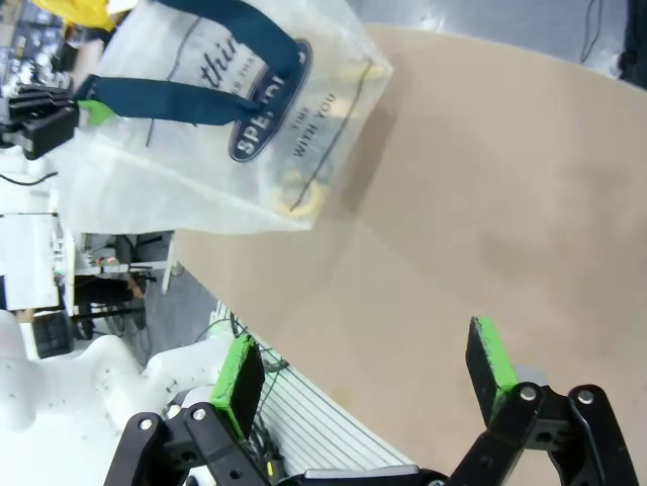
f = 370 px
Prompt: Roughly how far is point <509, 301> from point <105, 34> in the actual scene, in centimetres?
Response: about 240.9 centimetres

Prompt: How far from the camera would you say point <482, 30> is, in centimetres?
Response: about 116.2 centimetres

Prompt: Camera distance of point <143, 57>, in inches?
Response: about 10.5 inches

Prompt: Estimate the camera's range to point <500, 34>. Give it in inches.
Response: about 44.0 inches

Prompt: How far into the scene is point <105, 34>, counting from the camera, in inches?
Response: about 65.2 inches

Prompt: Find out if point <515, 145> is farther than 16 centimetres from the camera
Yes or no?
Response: yes

